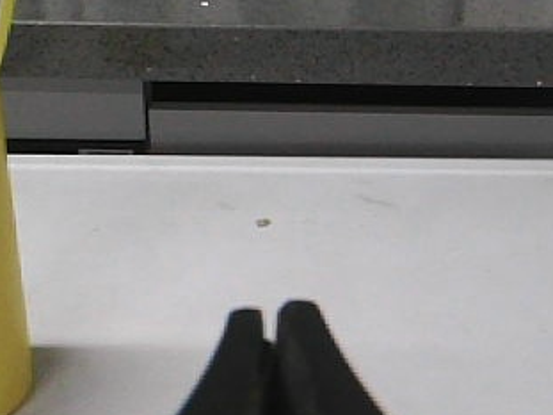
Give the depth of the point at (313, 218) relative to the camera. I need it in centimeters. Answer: Approx. 53.8 cm.
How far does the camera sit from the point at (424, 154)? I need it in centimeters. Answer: Approx. 62.3 cm.
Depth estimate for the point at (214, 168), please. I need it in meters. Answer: Approx. 0.597 m.
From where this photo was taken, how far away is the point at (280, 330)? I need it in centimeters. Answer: Approx. 10.7 cm.
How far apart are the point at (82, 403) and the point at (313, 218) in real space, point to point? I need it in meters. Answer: Approx. 0.197 m.
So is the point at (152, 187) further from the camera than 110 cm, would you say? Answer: No.
